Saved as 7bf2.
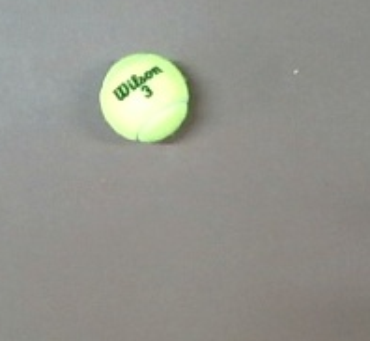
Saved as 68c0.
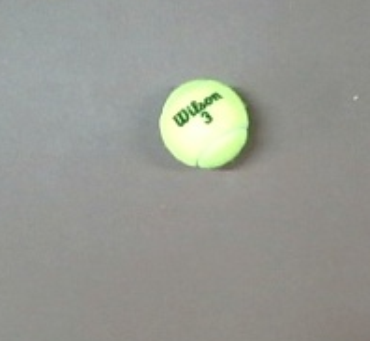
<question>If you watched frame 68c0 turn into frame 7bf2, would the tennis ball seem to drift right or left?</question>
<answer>left</answer>
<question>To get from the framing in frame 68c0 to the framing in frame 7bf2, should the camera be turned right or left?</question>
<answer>right</answer>
